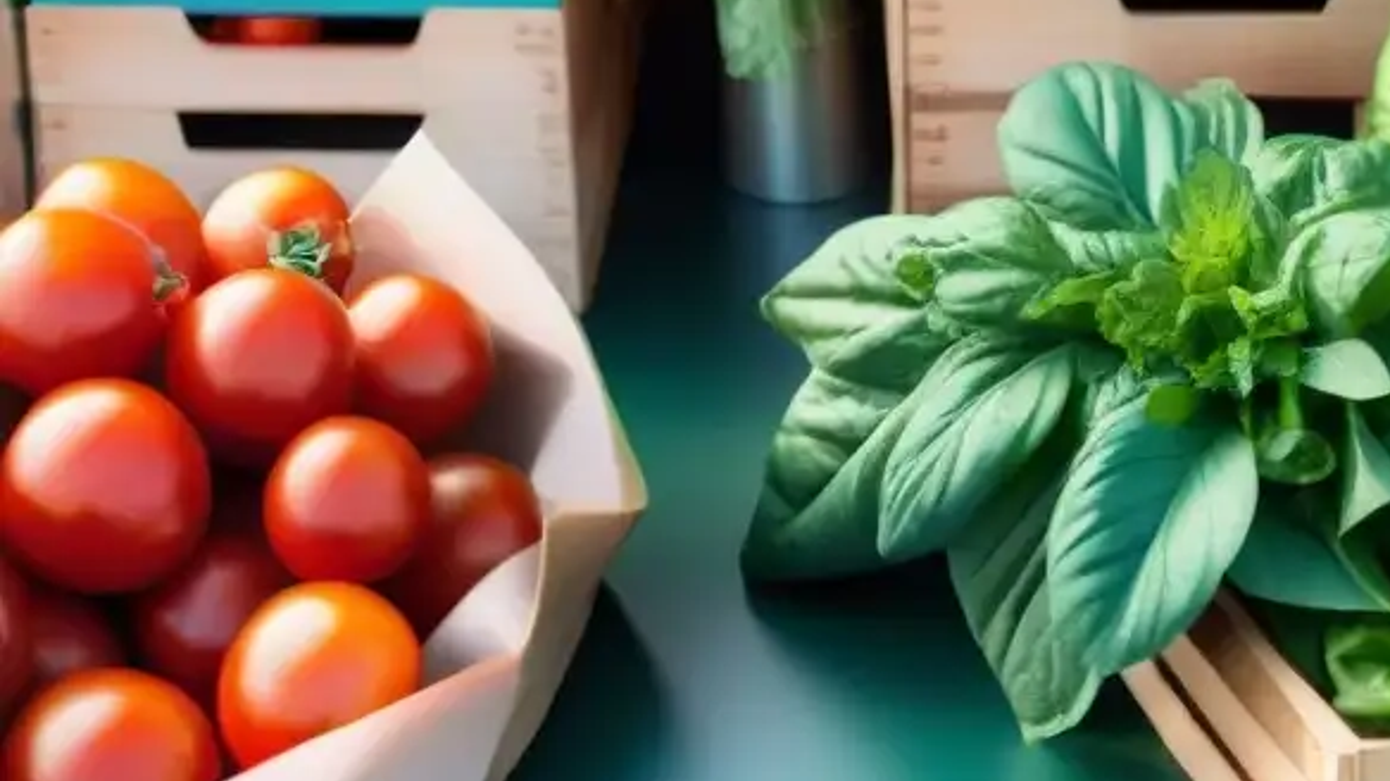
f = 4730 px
From the viewpoint of this photo, the wooden slatted crate located at (367, 105) is 1.79 m away.
The true width of the red tomato located at (260, 360) is 0.06 m.
The camera sees the red tomato located at (260, 360) at a depth of 1.51 m.
